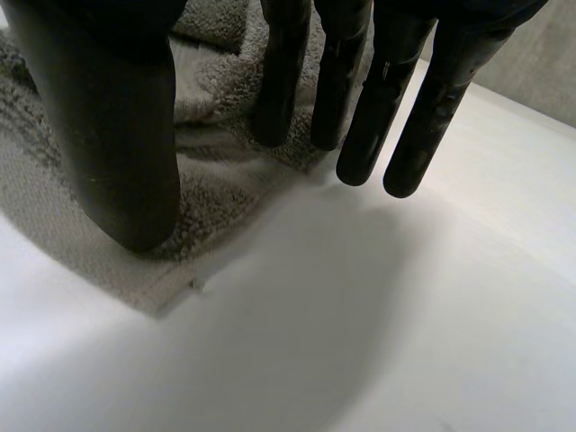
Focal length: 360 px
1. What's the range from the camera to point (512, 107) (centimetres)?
57.1 centimetres
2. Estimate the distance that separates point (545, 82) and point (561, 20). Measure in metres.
0.091 metres
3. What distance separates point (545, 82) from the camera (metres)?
0.584 metres
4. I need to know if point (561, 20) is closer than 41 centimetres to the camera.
No
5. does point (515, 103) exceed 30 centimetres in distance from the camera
Yes
